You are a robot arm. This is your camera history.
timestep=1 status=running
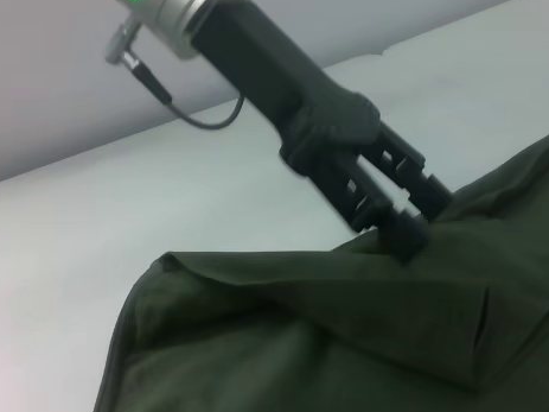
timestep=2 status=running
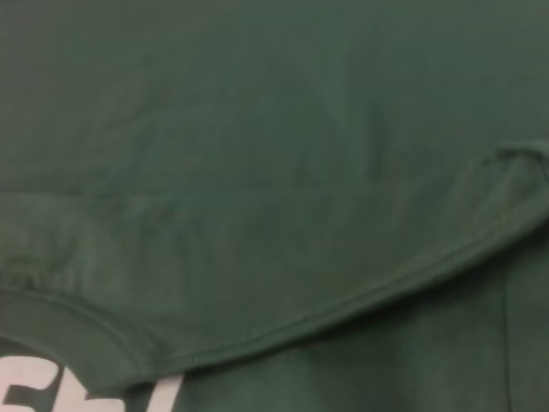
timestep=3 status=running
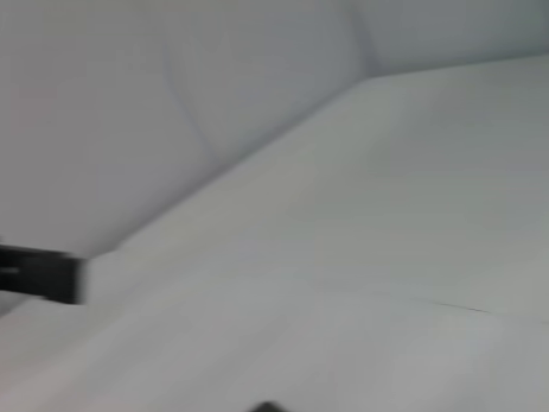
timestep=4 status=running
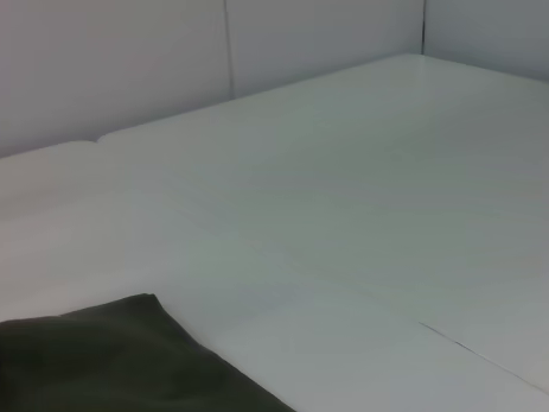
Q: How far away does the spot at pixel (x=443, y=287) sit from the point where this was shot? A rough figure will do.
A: 0.56 m
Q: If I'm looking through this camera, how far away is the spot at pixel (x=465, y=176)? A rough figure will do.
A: 0.76 m
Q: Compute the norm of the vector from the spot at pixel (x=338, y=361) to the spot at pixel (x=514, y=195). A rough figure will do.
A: 0.32 m
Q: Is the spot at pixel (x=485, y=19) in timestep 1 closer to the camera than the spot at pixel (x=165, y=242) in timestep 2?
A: No
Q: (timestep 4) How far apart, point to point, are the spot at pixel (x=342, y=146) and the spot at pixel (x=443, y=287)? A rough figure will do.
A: 0.33 m
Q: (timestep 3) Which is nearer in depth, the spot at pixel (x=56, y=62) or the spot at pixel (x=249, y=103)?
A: The spot at pixel (x=56, y=62)
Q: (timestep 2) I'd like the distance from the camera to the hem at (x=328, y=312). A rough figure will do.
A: 0.28 m
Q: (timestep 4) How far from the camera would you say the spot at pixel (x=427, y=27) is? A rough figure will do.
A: 1.20 m
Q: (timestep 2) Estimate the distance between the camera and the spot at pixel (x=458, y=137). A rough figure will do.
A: 0.31 m
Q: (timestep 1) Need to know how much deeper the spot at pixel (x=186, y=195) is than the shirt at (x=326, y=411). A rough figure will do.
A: 0.28 m
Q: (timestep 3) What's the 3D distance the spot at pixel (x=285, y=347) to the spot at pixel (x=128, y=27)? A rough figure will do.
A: 0.62 m
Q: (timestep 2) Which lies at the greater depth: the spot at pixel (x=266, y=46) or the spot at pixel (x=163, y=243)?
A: The spot at pixel (x=266, y=46)
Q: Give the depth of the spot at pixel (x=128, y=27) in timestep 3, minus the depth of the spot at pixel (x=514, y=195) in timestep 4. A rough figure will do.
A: 0.34 m
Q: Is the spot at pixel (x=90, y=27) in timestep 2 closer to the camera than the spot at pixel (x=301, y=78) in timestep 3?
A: Yes
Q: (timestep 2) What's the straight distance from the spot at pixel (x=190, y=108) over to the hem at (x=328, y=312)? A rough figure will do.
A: 0.16 m
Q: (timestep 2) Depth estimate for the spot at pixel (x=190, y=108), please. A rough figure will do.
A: 0.39 m
